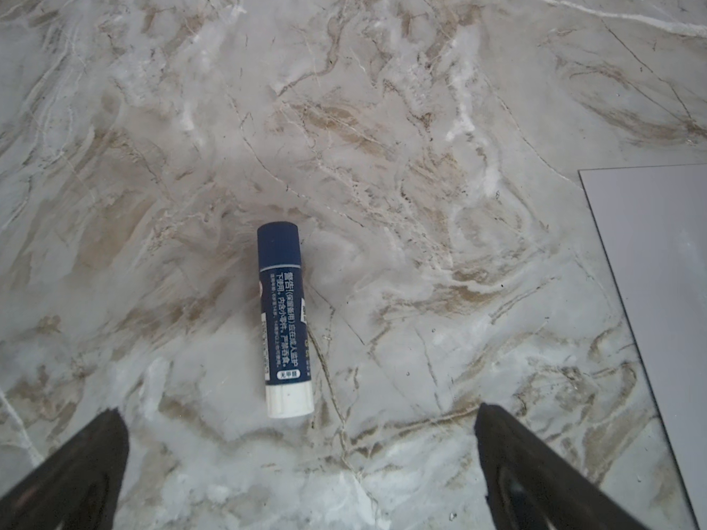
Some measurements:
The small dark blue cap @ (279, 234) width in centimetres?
2.4
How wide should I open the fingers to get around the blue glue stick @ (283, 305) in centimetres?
2.4
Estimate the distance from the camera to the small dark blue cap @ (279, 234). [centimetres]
20.7
